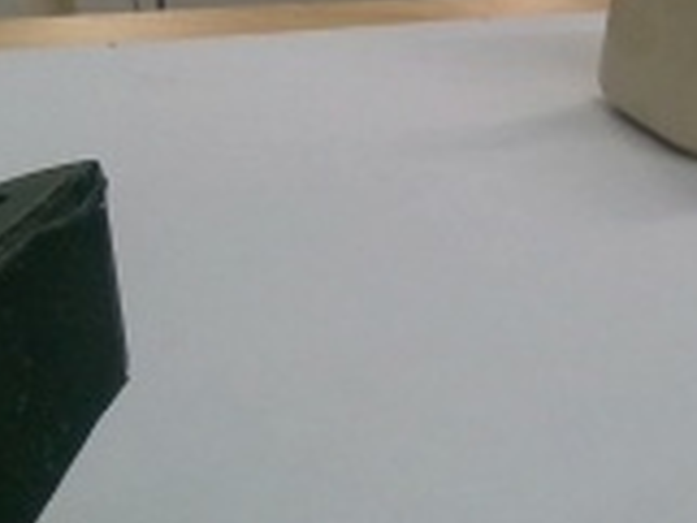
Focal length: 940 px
### Estimate the true distance between the spot at (x=287, y=54) and the spot at (x=196, y=92). Use a full sentence.
The distance from the spot at (x=287, y=54) to the spot at (x=196, y=92) is 62 mm.

### Guess how far the spot at (x=556, y=170) is from the lens. Use a full sentence.
The distance from the camera to the spot at (x=556, y=170) comes out to 359 mm.

### Please tell me the depth of the spot at (x=564, y=192) as seen from the camera. Use a full sentence.
From the lens, the spot at (x=564, y=192) is about 343 mm away.

### Based on this photo, what's the distance between the spot at (x=556, y=170) and the spot at (x=19, y=205)? Use a full sentence.
A straight line from the spot at (x=556, y=170) to the spot at (x=19, y=205) would be 296 mm long.

### How far does the spot at (x=19, y=205) lie from the point of view of this shot? Use a full sentence.
The spot at (x=19, y=205) is at a depth of 85 mm.

### what is distance between the spot at (x=430, y=369) and the spot at (x=564, y=192)
Use a full sentence.
The vector from the spot at (x=430, y=369) to the spot at (x=564, y=192) has a length of 120 mm.

